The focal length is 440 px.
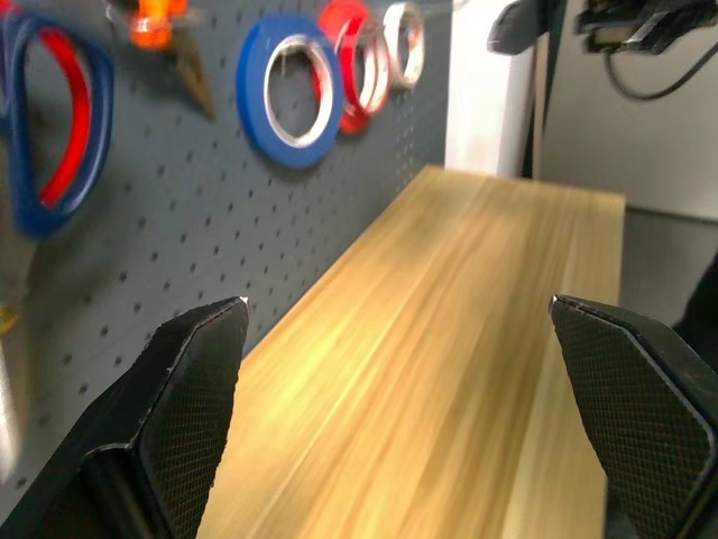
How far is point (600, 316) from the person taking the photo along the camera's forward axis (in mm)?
86

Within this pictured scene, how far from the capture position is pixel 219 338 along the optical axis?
85 mm

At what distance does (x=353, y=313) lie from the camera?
407mm

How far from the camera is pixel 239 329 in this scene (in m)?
0.096

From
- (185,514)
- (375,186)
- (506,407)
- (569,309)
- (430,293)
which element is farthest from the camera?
(375,186)

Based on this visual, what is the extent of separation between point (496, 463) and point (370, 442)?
8.5 centimetres

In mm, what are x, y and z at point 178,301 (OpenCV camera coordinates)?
(-129, 19, 314)

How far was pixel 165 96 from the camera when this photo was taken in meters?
0.249

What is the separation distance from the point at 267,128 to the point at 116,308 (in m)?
0.155

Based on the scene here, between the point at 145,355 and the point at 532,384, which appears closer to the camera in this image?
the point at 145,355

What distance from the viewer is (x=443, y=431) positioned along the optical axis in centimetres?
31.1

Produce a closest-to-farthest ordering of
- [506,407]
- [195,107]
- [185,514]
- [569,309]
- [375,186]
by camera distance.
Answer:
[185,514]
[569,309]
[195,107]
[506,407]
[375,186]

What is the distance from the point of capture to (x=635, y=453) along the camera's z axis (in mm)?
73

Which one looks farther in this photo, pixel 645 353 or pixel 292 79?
pixel 292 79

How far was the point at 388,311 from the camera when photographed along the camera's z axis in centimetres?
41.0

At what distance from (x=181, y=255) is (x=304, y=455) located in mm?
160

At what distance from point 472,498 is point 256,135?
0.907 ft

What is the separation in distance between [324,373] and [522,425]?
0.500ft

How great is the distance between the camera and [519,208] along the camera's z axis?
0.560m

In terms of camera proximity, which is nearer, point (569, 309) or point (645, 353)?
point (645, 353)

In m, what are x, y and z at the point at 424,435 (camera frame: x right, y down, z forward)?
(0.046, 0.113, 0.310)

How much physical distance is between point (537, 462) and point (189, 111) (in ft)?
1.041

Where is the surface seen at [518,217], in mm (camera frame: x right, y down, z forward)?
(197, -71, 543)
